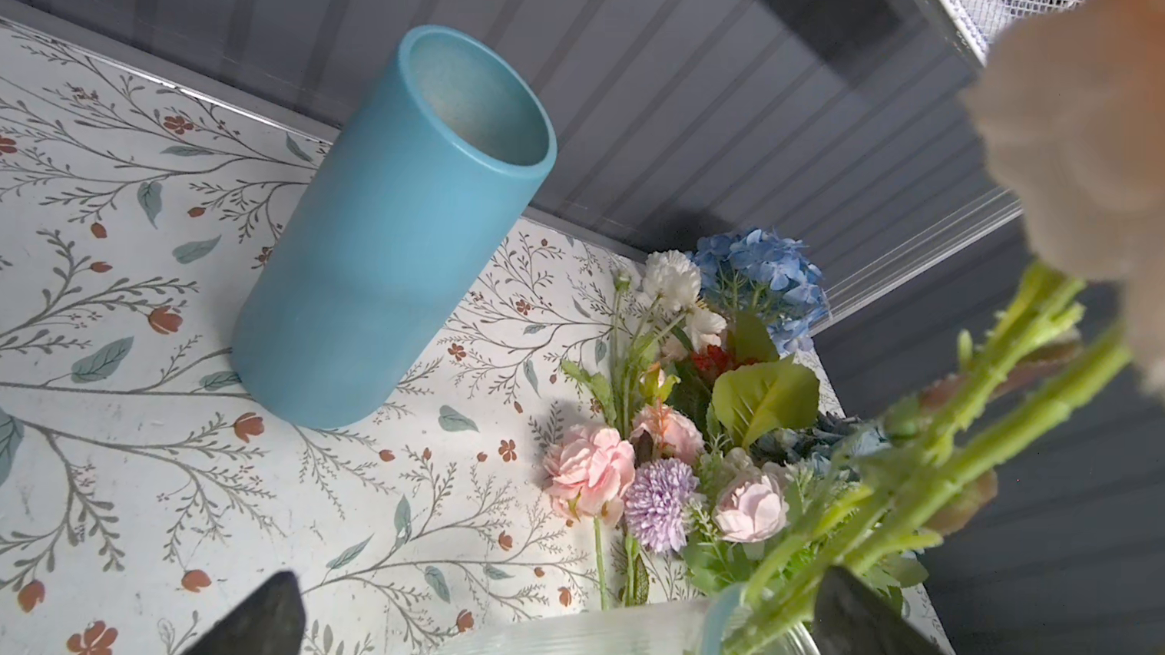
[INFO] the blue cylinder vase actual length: 0.217 meters
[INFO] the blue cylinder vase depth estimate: 0.181 meters
